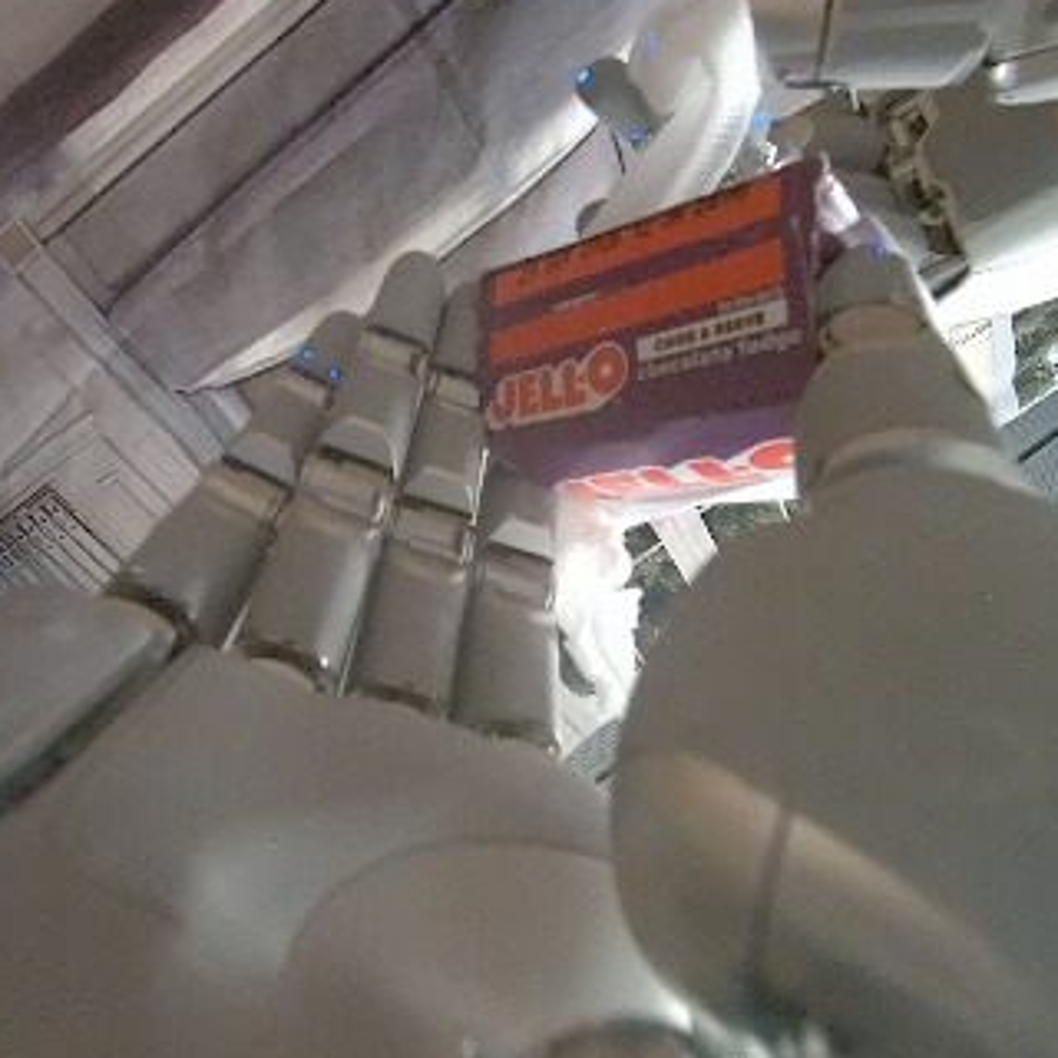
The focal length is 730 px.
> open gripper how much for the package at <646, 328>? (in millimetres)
Close to 52 mm.
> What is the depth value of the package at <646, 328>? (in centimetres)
That's 11.8 cm.
